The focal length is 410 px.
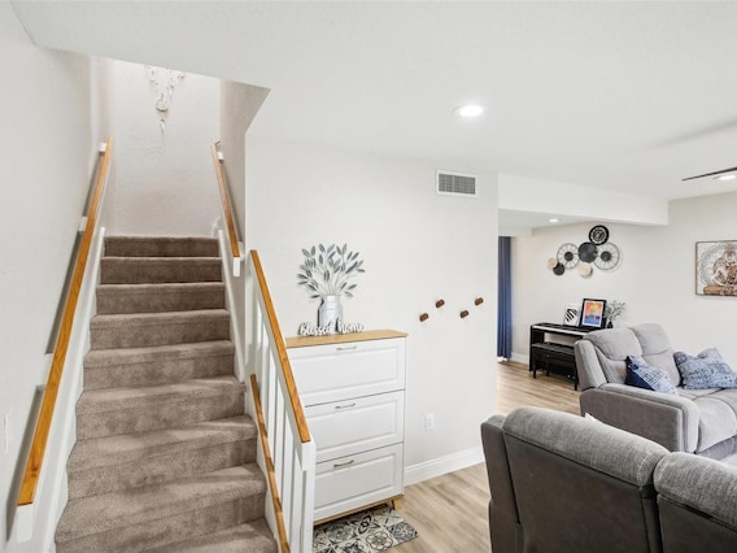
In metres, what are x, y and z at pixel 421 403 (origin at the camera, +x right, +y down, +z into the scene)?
(0.41, 0.99, 3.22)

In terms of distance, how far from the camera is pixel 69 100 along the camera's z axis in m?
2.26

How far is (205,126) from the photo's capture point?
4.66 m

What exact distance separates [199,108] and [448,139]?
3.27 metres

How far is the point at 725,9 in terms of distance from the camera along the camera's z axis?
130 centimetres

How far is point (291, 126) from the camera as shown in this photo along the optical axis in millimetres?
2423

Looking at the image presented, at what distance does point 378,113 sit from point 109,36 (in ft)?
4.00

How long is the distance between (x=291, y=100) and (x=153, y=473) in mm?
2051

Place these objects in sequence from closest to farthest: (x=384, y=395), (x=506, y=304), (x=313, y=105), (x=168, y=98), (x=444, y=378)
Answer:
(x=313, y=105)
(x=384, y=395)
(x=444, y=378)
(x=168, y=98)
(x=506, y=304)

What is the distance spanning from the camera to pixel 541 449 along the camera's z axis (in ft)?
5.38

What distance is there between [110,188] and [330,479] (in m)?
3.16

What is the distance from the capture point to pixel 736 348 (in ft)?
15.0

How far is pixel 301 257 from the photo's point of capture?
277 centimetres

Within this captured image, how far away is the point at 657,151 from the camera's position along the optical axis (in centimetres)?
288

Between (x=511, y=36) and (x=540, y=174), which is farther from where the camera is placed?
(x=540, y=174)

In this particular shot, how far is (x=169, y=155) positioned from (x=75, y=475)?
3426mm

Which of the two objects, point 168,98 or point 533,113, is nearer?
point 533,113

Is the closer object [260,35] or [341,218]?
[260,35]

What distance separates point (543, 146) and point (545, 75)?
1.11m

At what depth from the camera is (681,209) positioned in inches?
196

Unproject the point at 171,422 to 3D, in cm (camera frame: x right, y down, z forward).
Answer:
(-114, 85, 239)

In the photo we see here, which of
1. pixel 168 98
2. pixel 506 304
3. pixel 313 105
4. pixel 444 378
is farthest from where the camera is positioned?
pixel 506 304

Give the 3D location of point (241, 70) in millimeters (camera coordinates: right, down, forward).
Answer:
(-531, -862, 1725)
